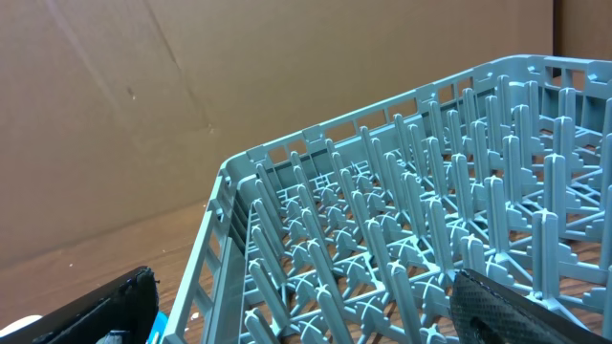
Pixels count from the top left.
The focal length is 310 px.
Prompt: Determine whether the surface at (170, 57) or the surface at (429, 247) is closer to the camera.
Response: the surface at (429, 247)

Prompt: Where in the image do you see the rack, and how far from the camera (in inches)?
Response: (402, 238), 13.8 inches

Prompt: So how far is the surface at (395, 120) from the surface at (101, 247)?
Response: about 23.9 inches

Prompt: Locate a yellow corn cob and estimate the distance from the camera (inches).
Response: yellow corn cob not visible

